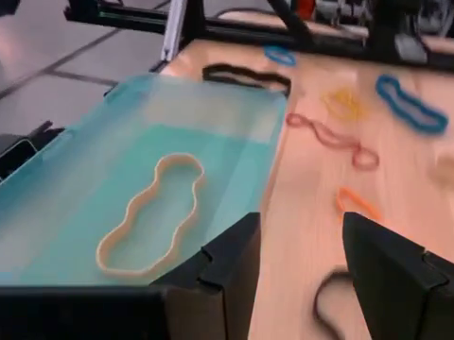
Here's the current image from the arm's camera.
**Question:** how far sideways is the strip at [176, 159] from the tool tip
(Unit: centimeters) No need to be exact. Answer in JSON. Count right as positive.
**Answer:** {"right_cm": -11}

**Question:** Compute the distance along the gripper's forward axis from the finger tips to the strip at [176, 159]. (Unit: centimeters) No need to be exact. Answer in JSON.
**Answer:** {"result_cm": 22}

